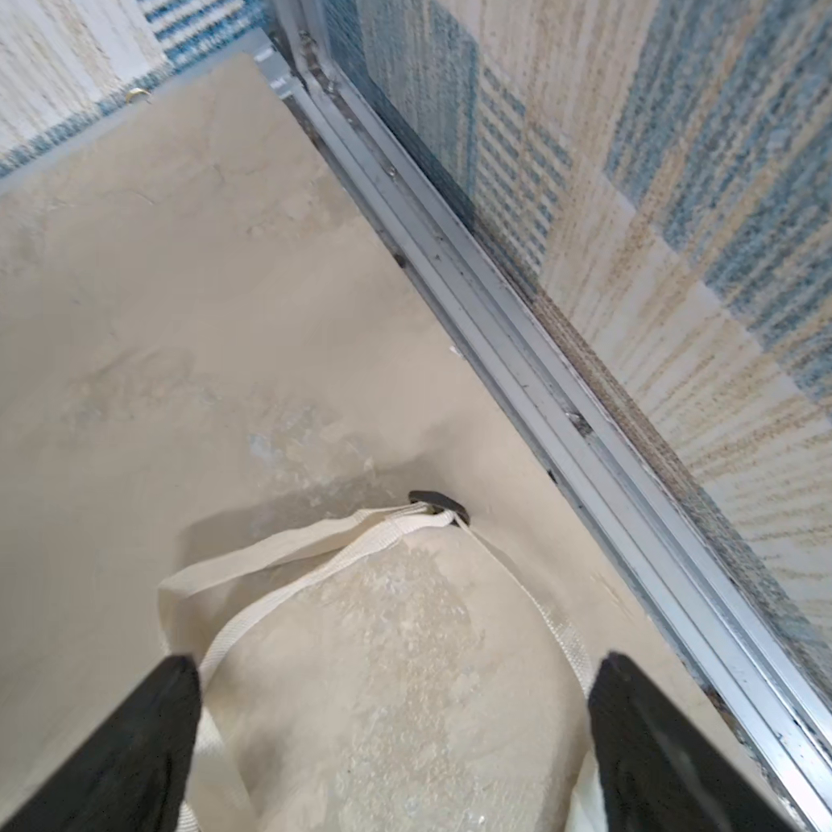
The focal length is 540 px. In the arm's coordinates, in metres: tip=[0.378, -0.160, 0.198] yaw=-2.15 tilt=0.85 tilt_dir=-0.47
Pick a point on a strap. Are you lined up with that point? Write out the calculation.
Strap: pixel (219, 811)
Where the gripper would land, going straight down: (441, 649)
Error right in the image ≈ -0.103 m
Error up in the image ≈ -0.065 m
Image right, in the arm's axes = (cos(yaw), sin(yaw)) = (cos(-2.15), sin(-2.15)) = (-0.547, -0.837)
Image up, in the arm's axes = (-sin(yaw), cos(yaw)) = (0.837, -0.547)
Move = error right * image right + error up * image up = -0.103 * (-0.547, -0.837) + (-0.065) * (0.837, -0.547) = (0.002, 0.122) m
New position = tip + move = (0.378, -0.160) + (0.002, 0.122) = (0.380, -0.038) m
Distance to move = sqrt(0.002^2 + 0.122^2) = 0.122 m
Lined up (within 0.02 m)? 0.122 >= 0.02, so no
